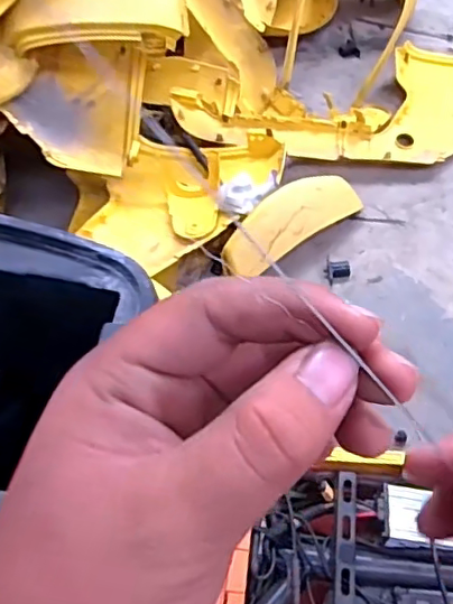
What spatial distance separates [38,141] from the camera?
3.914ft

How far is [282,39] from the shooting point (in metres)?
1.478

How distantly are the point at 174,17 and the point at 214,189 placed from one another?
1.010 feet

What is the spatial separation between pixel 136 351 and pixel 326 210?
105.7cm

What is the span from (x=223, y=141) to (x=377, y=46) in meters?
0.591

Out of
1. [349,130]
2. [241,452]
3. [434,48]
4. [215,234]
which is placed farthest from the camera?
[434,48]

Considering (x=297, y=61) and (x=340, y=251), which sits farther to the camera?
(x=297, y=61)

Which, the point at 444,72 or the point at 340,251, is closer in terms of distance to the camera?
the point at 340,251

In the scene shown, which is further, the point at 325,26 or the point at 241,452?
the point at 325,26

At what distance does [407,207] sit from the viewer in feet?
4.104

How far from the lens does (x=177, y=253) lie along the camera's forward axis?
1127 mm

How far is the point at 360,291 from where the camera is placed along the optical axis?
1.129m

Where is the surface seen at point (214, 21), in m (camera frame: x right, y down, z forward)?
(-0.024, -0.644, 1.501)

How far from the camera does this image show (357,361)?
162 millimetres

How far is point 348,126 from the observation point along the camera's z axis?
52.67 inches

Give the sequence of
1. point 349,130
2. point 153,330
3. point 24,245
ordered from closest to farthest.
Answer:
point 153,330 → point 24,245 → point 349,130

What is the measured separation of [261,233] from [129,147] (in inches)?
12.12

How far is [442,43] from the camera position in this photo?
158.3 cm

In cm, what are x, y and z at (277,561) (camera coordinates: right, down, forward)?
(5.7, 28.7, 71.2)

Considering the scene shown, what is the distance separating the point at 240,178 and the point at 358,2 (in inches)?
34.34

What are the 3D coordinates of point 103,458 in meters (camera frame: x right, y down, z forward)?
(-0.029, 0.038, 0.162)

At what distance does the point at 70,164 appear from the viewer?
1.189 meters

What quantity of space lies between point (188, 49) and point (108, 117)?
39.9 centimetres
